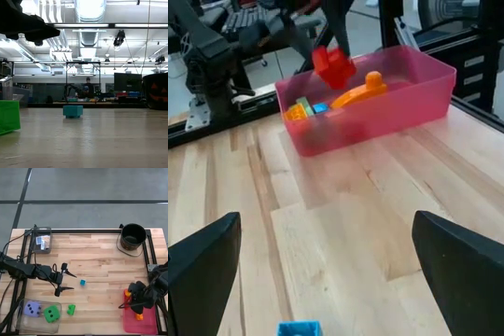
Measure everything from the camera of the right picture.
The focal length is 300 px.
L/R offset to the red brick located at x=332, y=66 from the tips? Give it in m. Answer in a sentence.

The arm's lateral step to align the jaws with the red brick located at x=332, y=66 is 0.028m right.

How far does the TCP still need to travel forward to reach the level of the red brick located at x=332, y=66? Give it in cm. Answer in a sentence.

Depth-wise, along the approach, the red brick located at x=332, y=66 lies in front of the fingers by 30.2cm.

